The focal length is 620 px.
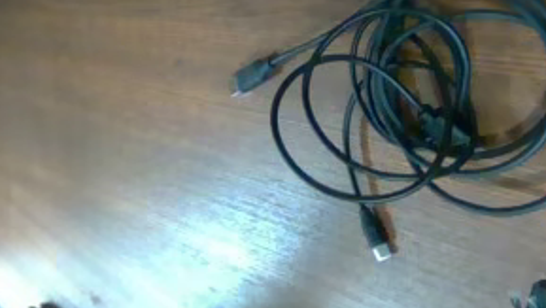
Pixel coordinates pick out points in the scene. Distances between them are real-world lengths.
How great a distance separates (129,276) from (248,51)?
0.250 metres

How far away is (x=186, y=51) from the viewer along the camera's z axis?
452 millimetres

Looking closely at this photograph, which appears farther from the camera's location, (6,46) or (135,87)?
(6,46)

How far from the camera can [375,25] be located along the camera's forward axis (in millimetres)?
330

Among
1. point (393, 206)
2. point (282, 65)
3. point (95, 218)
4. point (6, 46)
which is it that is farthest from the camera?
point (6, 46)

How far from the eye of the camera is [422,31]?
0.307m

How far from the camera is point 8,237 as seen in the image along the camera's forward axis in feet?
2.436

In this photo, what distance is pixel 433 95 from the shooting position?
310 millimetres

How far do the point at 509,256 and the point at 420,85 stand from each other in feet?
0.294

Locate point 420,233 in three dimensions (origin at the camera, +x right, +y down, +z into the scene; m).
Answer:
(0.075, 0.040, 0.328)

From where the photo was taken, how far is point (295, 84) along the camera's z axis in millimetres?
378

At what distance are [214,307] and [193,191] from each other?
0.085 m

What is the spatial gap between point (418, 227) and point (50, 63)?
443 mm

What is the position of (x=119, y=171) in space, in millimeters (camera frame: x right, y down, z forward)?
(-135, 14, 538)

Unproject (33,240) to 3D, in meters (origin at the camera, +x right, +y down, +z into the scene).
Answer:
(-0.272, 0.097, 0.691)

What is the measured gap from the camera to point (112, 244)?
559 millimetres

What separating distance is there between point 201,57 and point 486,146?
0.720 ft

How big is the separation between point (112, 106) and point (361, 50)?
276mm

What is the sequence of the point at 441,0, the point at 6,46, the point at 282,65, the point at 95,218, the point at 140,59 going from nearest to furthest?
the point at 441,0
the point at 282,65
the point at 140,59
the point at 95,218
the point at 6,46

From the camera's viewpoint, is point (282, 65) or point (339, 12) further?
point (282, 65)

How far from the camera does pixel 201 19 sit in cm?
43.4

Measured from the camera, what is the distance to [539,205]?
27.9cm

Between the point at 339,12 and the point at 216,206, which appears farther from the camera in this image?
the point at 216,206
